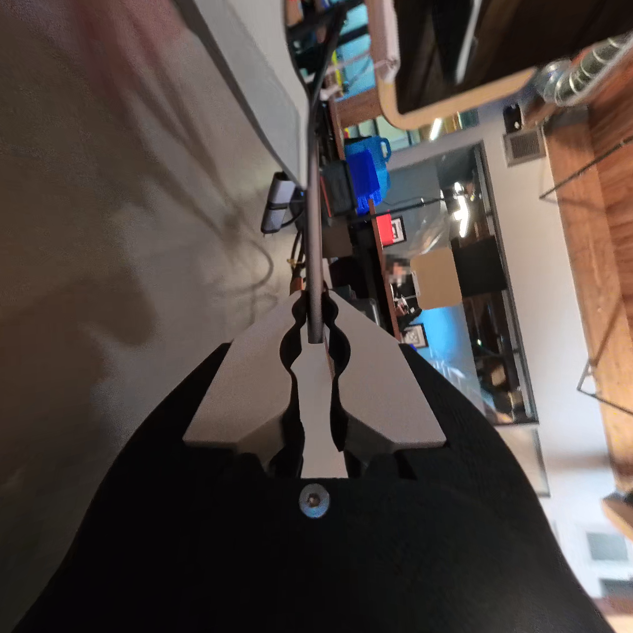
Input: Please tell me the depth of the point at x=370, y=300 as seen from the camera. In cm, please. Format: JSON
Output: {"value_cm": 45.4}
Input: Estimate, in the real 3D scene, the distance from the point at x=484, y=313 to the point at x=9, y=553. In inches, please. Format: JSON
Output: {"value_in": 165.2}
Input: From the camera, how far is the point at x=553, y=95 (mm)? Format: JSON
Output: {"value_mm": 2374}
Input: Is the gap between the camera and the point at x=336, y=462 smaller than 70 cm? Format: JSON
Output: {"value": true}
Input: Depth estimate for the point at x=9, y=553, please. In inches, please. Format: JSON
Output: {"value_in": 2.6}
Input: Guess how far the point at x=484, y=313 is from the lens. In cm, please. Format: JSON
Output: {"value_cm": 355.9}
